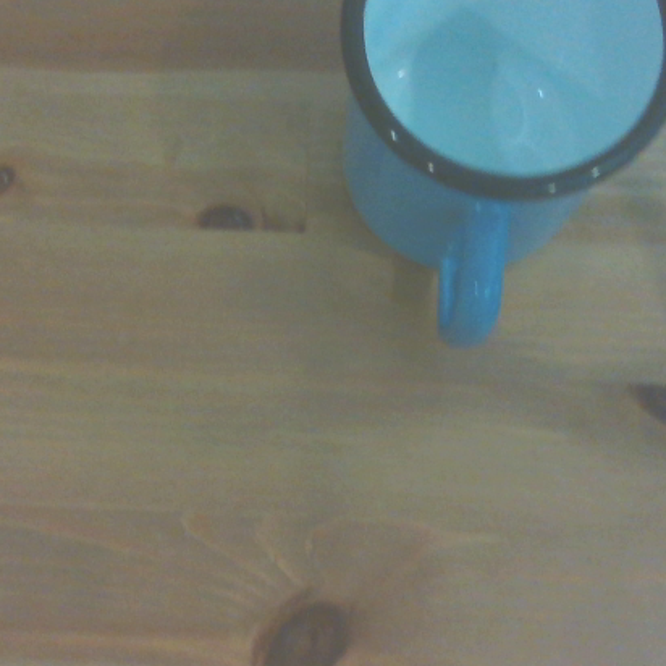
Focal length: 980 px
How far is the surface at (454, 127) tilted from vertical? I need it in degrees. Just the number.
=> 87
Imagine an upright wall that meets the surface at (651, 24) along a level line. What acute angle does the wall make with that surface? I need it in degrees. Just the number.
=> 10
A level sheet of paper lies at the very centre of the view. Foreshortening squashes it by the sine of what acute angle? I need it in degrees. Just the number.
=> 76
